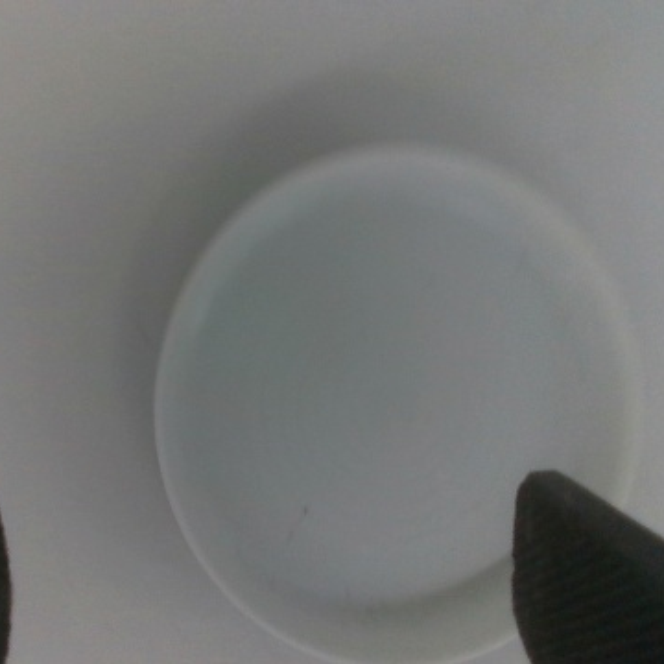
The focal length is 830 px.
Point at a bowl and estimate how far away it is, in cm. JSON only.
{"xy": [399, 399], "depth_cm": 33.1}
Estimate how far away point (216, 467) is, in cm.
31.7
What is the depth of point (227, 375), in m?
0.321
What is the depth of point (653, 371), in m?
0.353
